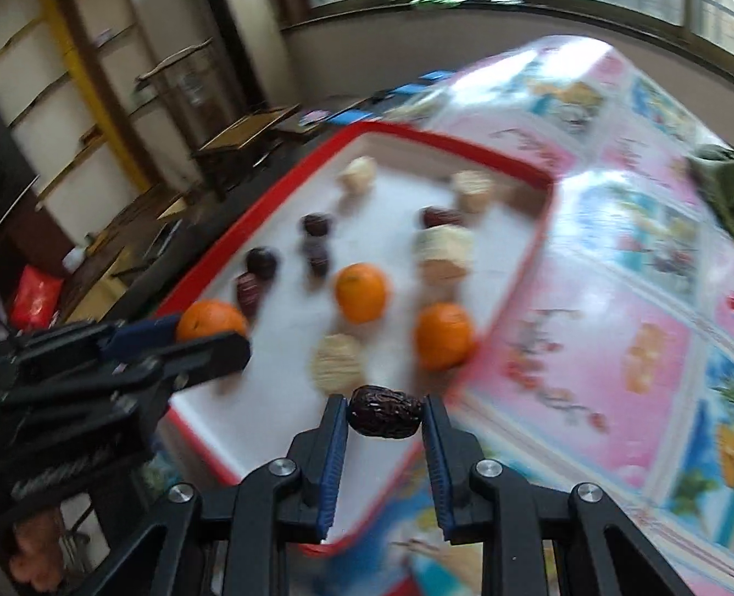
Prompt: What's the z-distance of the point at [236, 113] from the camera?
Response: 152.1 cm

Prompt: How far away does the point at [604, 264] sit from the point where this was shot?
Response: 20.2 cm

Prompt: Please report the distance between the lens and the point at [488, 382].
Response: 17.5 cm

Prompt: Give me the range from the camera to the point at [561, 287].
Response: 20.0 cm

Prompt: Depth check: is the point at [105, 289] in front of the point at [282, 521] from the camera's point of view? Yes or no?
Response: No

